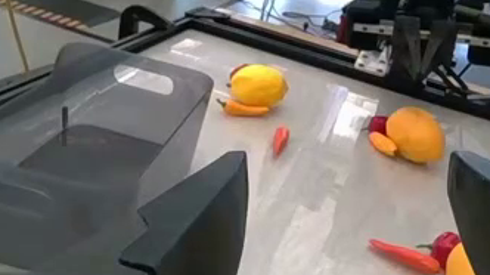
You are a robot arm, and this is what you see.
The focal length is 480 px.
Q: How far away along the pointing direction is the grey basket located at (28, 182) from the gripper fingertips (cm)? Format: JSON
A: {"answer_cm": 13.1}
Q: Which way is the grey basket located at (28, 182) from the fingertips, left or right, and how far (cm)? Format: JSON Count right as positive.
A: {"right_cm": -16.3}
